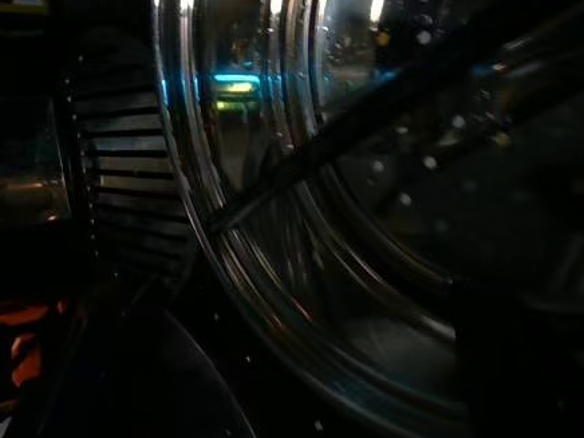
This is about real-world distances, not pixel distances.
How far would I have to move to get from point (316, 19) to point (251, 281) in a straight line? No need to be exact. Straight line: 4 inches.
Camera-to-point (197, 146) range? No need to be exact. Close to 8 inches.
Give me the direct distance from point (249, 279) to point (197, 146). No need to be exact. Roughly 2 inches.
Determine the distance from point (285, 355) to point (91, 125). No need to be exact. roughly 7 inches
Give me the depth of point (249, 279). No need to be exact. Roughly 7 inches from the viewpoint.
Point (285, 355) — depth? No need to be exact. It's about 7 inches away.
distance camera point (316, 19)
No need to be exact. Roughly 8 inches.
